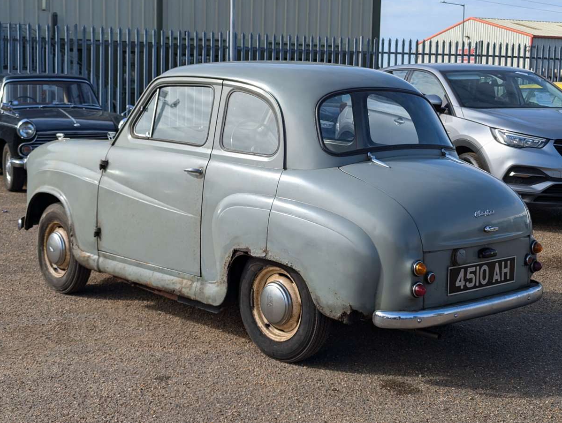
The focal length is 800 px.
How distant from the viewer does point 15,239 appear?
27.2 ft

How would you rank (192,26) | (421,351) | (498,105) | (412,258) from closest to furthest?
(412,258), (421,351), (498,105), (192,26)

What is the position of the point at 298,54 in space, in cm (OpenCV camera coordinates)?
(38, -347, 1765)

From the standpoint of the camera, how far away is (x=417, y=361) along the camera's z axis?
4744 mm

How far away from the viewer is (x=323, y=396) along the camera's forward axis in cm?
414

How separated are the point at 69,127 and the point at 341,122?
290 inches

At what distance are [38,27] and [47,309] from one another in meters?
10.6

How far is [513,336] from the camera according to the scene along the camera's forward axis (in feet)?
17.1

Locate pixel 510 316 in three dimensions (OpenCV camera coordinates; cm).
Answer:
(162, 74, 569)

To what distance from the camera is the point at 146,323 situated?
5.41 meters

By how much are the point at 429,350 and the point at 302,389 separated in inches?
42.0

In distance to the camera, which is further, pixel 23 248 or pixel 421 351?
pixel 23 248

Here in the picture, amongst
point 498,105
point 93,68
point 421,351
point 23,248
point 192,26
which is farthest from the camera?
point 192,26

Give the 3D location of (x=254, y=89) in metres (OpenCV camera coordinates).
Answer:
(-0.17, -0.75, 4.92)

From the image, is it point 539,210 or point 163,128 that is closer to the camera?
point 163,128

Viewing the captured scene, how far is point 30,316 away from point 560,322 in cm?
365

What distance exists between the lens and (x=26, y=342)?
4978mm

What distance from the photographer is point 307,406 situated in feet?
13.2

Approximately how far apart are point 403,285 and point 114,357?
1.77 m

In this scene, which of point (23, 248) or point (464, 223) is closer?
point (464, 223)

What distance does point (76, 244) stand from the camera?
19.3 ft

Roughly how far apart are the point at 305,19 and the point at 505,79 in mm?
13373

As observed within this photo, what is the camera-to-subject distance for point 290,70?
500cm
